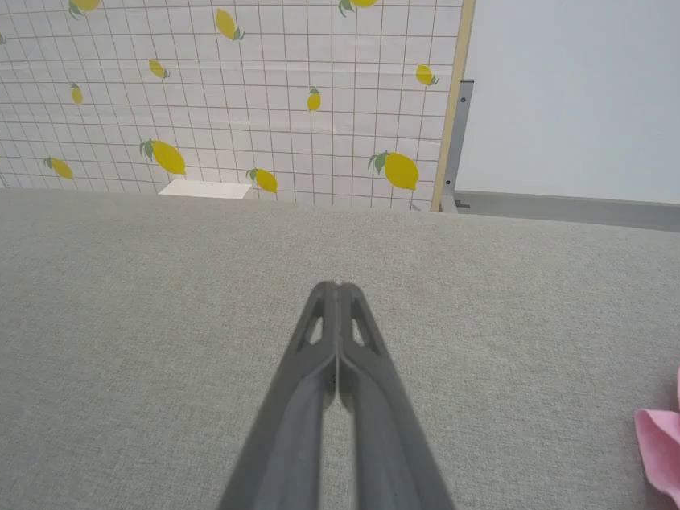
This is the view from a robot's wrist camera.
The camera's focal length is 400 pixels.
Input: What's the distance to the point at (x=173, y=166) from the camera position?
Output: 93.1 cm.
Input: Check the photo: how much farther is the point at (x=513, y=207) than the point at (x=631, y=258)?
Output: 63.5 cm.
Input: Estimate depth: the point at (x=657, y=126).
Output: 90.2 cm.
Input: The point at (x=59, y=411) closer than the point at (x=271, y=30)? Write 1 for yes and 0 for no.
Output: 1
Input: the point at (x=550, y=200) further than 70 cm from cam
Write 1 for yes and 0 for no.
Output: 1
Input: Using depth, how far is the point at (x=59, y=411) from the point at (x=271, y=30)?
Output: 72.3 cm.
